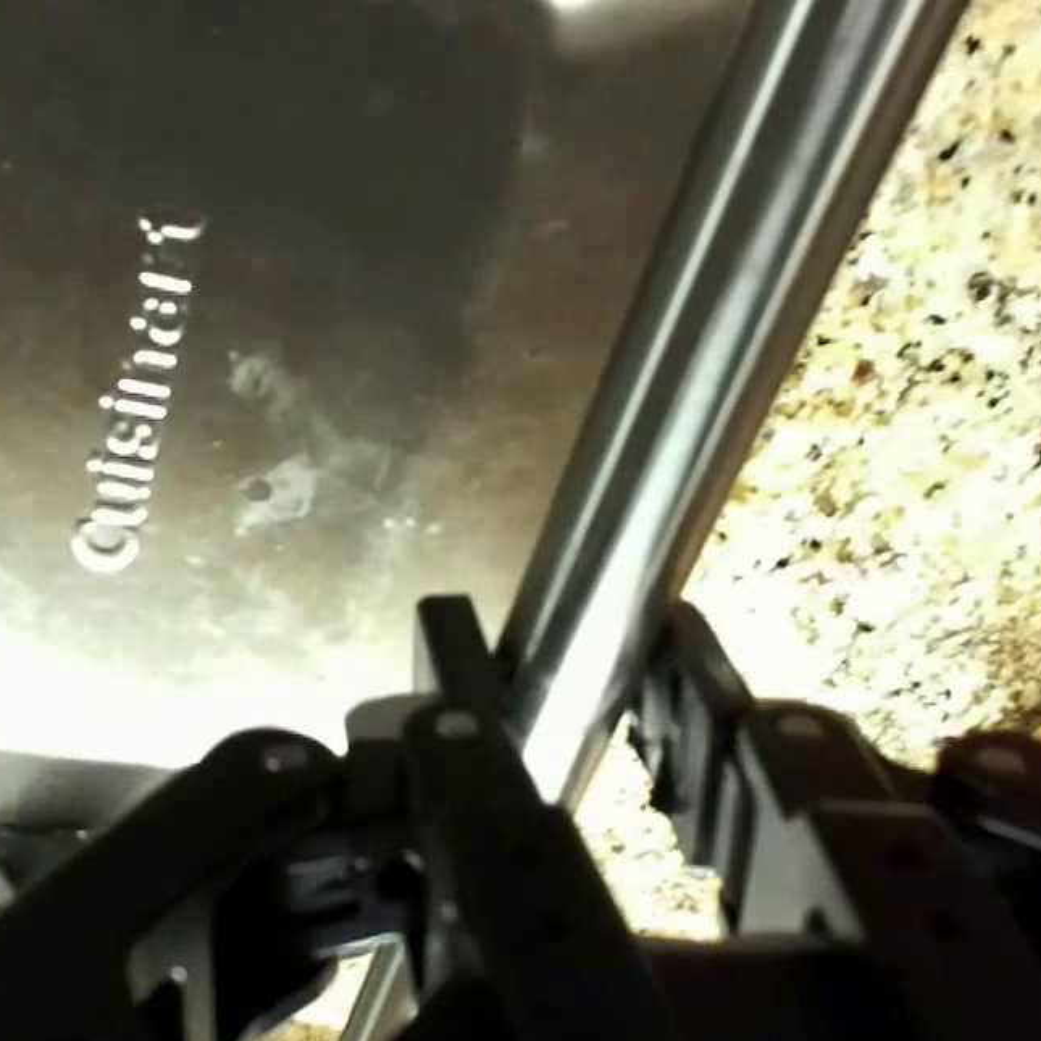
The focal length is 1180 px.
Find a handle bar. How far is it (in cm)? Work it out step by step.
Pixel: (706, 357)
Opposite edges: (622, 334), (770, 406)
Size in pixels = √((770 − 622)² + (406 − 334)²) = 165 px
Physical size ≈ 1.9 cm
Distance = focal length × physical size / size in pixels = 1180 × 1.9 / 165 = 13.6 cm
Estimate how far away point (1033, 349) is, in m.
0.512
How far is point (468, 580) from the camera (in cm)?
23.1
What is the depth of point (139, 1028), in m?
0.087
